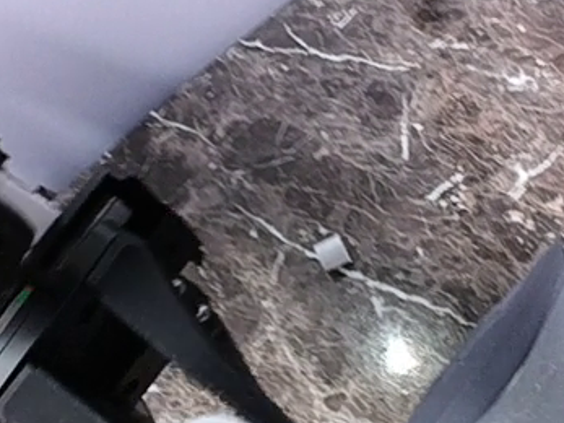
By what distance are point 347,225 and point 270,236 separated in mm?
75

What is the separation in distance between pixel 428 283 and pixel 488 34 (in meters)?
0.306

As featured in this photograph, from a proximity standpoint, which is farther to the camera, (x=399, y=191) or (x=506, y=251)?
(x=399, y=191)

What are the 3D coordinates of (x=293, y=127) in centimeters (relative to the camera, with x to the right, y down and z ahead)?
(1.3, -9.0, 60.0)

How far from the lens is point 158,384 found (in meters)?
0.463

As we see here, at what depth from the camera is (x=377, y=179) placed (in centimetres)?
50.5

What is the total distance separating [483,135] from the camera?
483 millimetres

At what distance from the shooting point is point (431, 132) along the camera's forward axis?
51.2 cm

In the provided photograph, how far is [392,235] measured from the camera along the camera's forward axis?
46.2 cm

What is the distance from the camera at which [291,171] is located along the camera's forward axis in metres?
0.559

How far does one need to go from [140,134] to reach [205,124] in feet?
0.355

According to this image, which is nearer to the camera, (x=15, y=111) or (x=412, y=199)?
(x=412, y=199)

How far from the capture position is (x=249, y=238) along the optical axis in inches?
20.76

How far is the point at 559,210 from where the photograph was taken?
1.332ft

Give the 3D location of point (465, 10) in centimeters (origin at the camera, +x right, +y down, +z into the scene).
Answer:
(21.8, -23.3, 60.2)

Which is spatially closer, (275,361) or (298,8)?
(275,361)

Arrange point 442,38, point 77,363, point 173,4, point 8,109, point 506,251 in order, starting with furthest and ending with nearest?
point 173,4, point 8,109, point 442,38, point 506,251, point 77,363

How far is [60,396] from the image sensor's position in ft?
0.456

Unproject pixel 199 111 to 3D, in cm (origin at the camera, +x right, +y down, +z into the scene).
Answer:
(-10.5, -12.8, 69.7)

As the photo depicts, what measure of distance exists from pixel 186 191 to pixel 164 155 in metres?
0.084

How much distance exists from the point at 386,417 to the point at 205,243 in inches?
10.20

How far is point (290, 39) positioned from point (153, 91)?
0.216 metres

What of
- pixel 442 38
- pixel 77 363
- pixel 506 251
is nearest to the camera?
pixel 77 363
